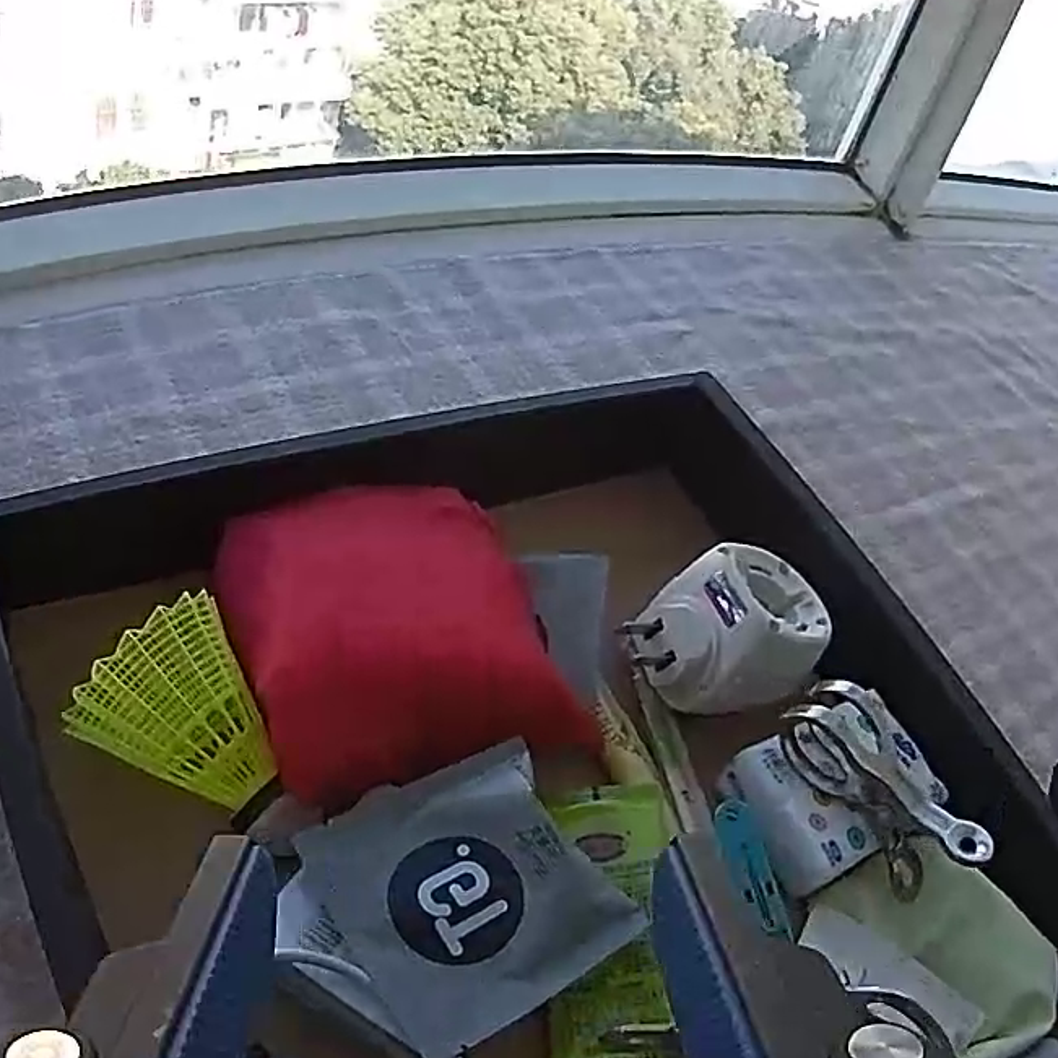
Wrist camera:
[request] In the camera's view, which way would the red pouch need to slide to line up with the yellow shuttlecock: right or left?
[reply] left
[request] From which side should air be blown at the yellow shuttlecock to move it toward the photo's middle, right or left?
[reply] left
